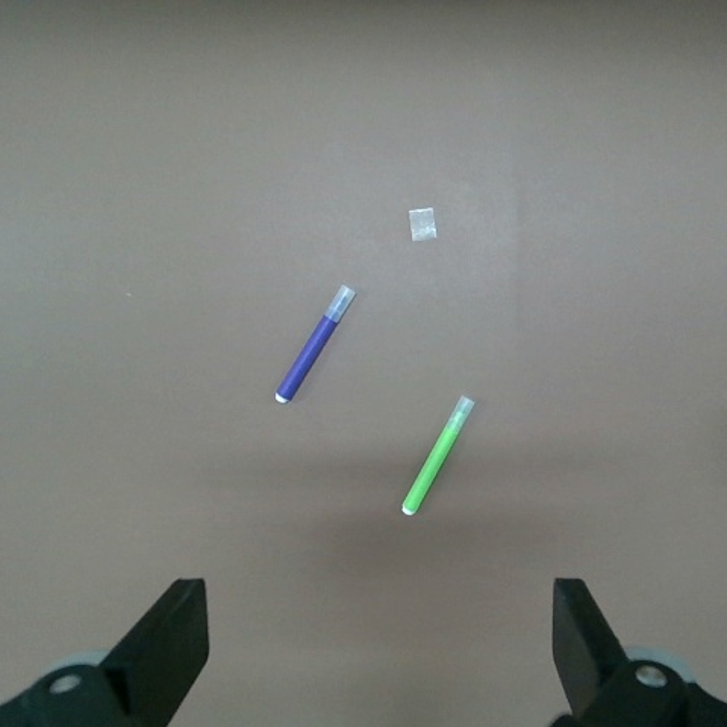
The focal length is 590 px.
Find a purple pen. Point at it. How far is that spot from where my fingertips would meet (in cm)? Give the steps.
Where the fingertips would meet: pixel (381, 591), depth ≈ 16.4 cm
Purple pen: pixel (311, 352), depth ≈ 57.9 cm
Ahead = object depth - fingertip depth = 57.9 - 16.4 = 41.5 cm
Right of the fingertips ≈ -9.5 cm
Down from the fingertips ≈ -8.0 cm
Distance = √(ahead² + right² + down²) = √(41.5² + (-9.5)² + (-8.0)²) = 43.3 cm
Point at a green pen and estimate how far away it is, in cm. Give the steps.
Pixel: (441, 447)
Opposite edges: (406, 514), (468, 398)
Span in pixels = √((468 - 406)² + (514 - 398)²) = 132 px
Actual span ≈ 13.2 cm
Depth = focal length · actual span / span in pixels = 590 · 13.2 / 132 = 59.0 cm
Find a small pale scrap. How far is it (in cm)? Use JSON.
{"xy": [421, 218], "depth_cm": 57.0}
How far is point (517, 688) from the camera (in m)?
0.606
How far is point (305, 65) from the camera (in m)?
0.561
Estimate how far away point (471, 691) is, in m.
0.608
